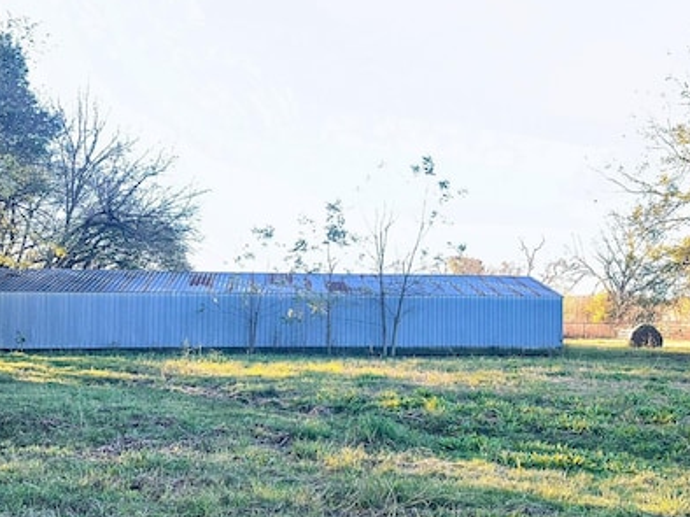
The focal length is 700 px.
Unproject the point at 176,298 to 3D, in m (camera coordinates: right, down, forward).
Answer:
(-4.97, 1.22, 21.18)

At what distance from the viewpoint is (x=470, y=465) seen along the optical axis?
5.32 meters

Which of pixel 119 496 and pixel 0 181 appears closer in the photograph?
pixel 119 496

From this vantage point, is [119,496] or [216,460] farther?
[216,460]

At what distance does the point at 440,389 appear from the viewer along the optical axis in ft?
31.4

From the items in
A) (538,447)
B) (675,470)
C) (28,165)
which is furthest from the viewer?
(28,165)

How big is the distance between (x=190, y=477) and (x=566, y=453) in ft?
10.0

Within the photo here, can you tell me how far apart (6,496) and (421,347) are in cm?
1768

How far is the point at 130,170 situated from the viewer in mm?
26871

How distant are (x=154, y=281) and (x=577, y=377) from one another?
14.7 m

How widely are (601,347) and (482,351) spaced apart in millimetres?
6420

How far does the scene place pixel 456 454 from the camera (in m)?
5.84

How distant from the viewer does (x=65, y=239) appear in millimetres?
25676

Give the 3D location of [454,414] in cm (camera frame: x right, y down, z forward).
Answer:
(121, 172, 755)

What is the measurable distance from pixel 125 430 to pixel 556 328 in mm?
17061

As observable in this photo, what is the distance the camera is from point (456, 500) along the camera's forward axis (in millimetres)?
4123

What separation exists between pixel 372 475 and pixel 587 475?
5.16 feet

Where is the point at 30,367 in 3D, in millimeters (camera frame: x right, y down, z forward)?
(-6335, 2220, 14648)

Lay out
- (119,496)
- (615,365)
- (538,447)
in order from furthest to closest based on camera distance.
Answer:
(615,365) → (538,447) → (119,496)

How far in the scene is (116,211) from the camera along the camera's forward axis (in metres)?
26.5

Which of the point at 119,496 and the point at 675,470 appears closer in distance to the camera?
the point at 119,496

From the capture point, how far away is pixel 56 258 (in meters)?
25.5

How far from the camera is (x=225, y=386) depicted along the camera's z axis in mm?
10727
